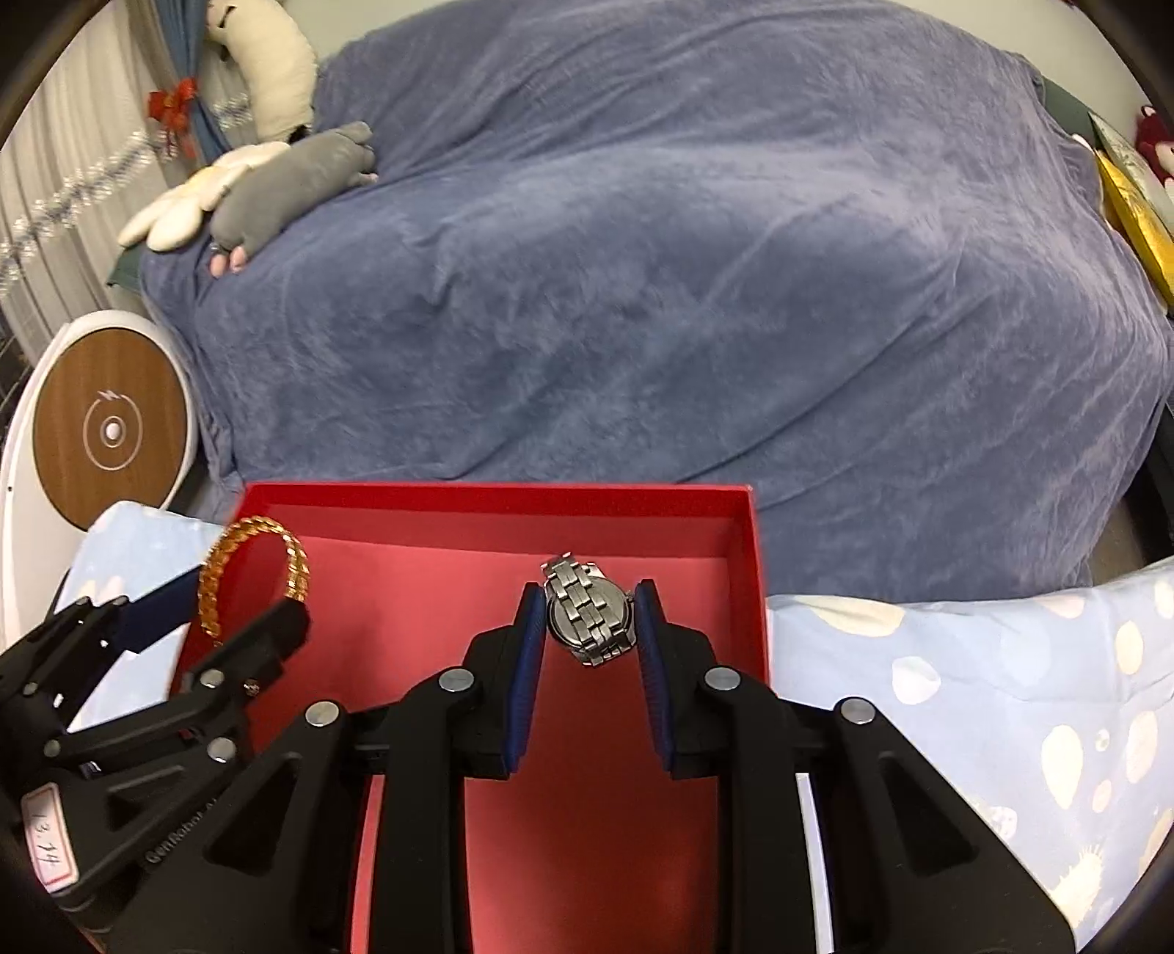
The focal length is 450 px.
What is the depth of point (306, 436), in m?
0.793
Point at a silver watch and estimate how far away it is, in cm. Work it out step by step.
Location: (588, 610)
Opposite edges: (584, 562), (595, 665)
Apparent span = √((595 − 584)² + (665 − 562)²) = 104 px
Real span ≈ 3.0 cm
Depth = focal length × real span / apparent span = 450 × 3.0 / 104 = 13.0 cm
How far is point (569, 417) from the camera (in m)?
0.638
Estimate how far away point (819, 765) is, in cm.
6.2
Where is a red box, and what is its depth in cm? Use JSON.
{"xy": [593, 853], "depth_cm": 12.0}
